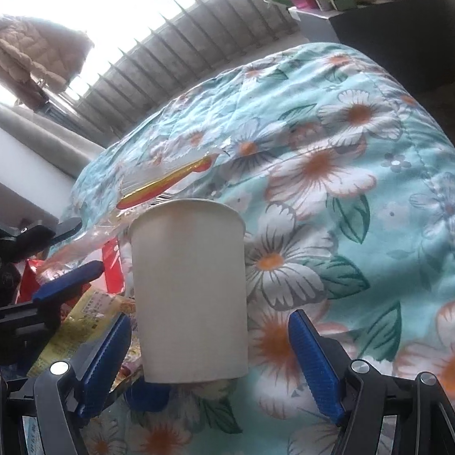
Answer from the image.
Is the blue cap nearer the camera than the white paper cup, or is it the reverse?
It looks like the white paper cup is nearer.
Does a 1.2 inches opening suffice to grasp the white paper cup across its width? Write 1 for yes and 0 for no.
0
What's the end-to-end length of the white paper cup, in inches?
Around 3.3 inches long.
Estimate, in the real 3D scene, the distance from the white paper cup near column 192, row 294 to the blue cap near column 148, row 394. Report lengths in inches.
Estimated: 3.7 inches.
